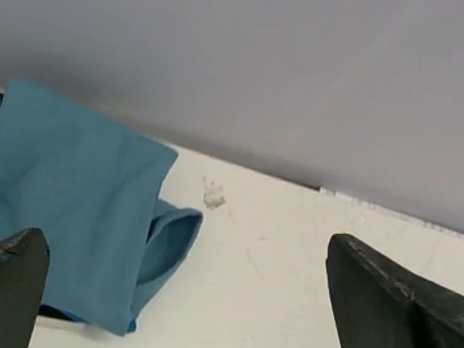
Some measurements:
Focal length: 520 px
To reach the blue cloth at (59,168), the hand has to go left.
The forward distance from the fingertips along the approach axis to the blue cloth at (59,168) is 0.218 m.
